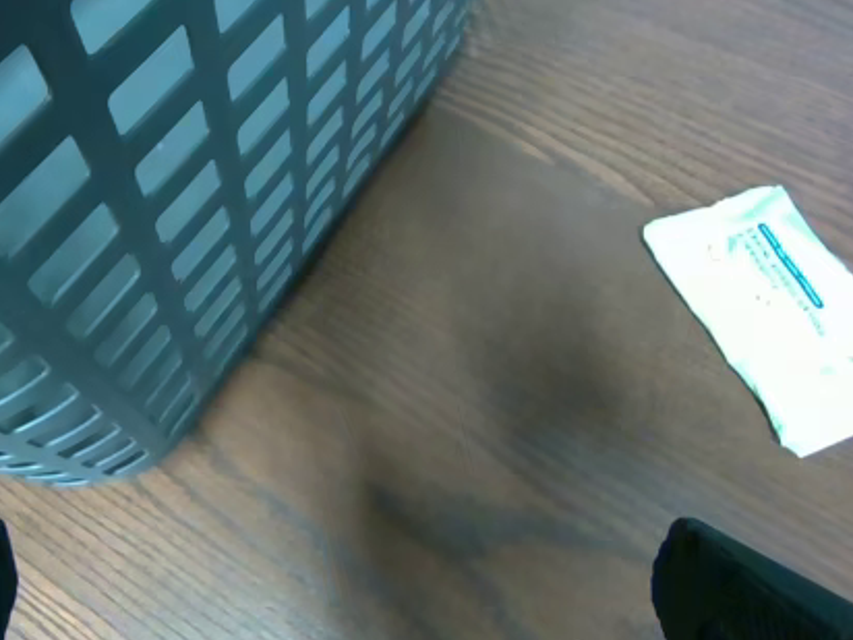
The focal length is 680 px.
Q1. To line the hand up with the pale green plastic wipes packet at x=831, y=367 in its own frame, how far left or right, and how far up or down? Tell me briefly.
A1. The gripper should go 23.7 cm right and 8.7 cm down.

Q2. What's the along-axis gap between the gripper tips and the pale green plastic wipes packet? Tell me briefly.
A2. Looks like 20.1 cm.

